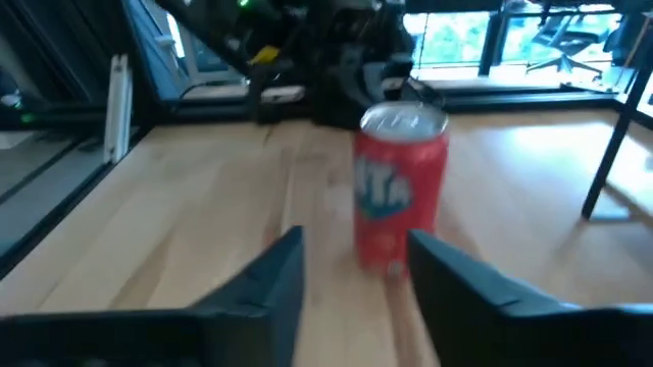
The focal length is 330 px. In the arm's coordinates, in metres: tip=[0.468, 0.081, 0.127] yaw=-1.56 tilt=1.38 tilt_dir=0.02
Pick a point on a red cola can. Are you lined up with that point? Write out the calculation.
Red cola can: pixel (402, 141)
Spot straight below the gripper: below the image
Gap right in the image ~ 0.030 m
Gap up in the image ~ 0.099 m
Image right, in the arm's axes = (cos(yaw), sin(yaw)) = (cos(-1.56), sin(-1.56)) = (0.011, -1.000)
Image up, in the arm's axes = (-sin(yaw), cos(yaw)) = (1.000, 0.011)
Move = gap right * image right + gap up * image up = 0.030 * (0.011, -1.000) + 0.099 * (1.000, 0.011) = (0.099, -0.029) m
Goal = tip + move = (0.468, 0.081) + (0.099, -0.029) = (0.567, 0.052) m
Length of the move = sqrt(0.099**2 + (-0.029)**2) = 0.103 m
Lined up (within 0.02 m)? 0.103 >= 0.02, so no
